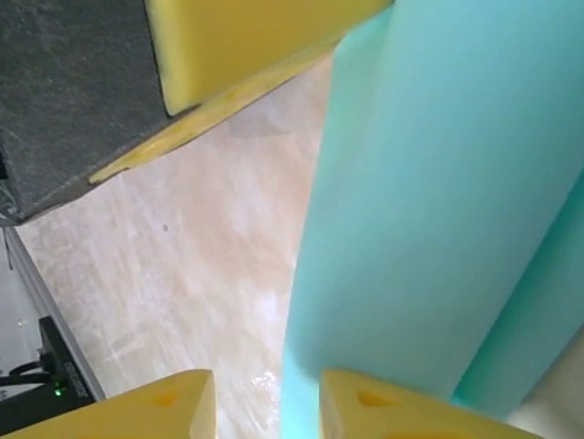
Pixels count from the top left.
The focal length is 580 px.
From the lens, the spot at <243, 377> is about 18.1 cm away.
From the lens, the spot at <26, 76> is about 7.2 cm away.
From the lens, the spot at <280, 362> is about 16.0 cm away.
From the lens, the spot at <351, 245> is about 9.1 cm away.
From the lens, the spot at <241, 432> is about 19.4 cm away.
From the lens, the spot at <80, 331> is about 38.8 cm away.
